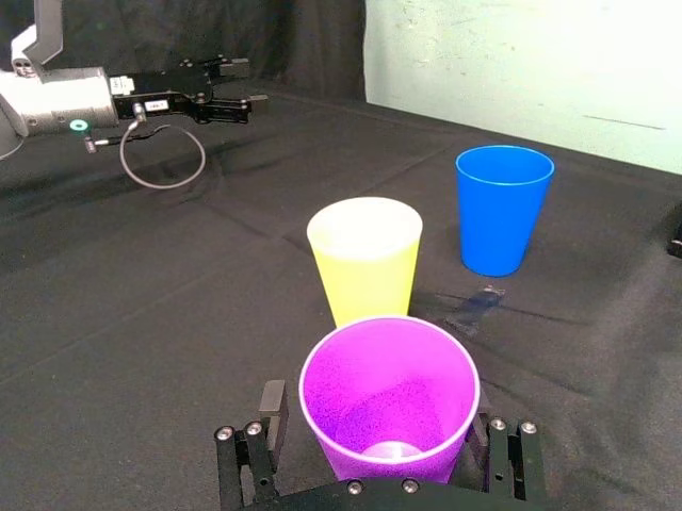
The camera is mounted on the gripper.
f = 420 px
How wide should I open the fingers to get around the blue cup seen at (503, 197)? Round it. Around 5 cm
length the blue cup seen at (503, 197) please
Round it. Around 9 cm
how far is the purple cup seen at (389, 388) from the blue cup seen at (503, 197) in real life
Round it. Around 15 cm
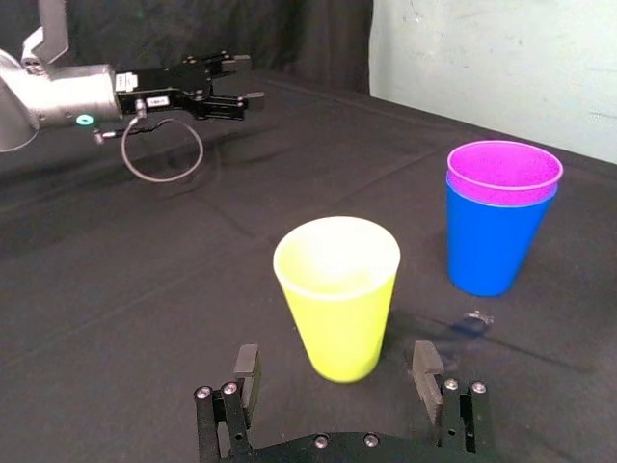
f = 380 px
How wide should I open the fingers to get around the yellow-green cup seen at (335, 262)? Round it. Around 6 cm
length the yellow-green cup seen at (335, 262) please
Round it. Around 9 cm
how far is the purple cup seen at (489, 173) from the blue cup seen at (489, 236) in real life
Round it. Around 6 cm
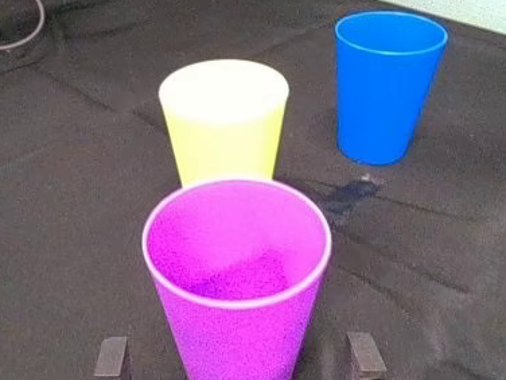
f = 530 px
how far is the blue cup seen at (373, 37) from the purple cup seen at (238, 249) in real life
Round it. Around 20 cm
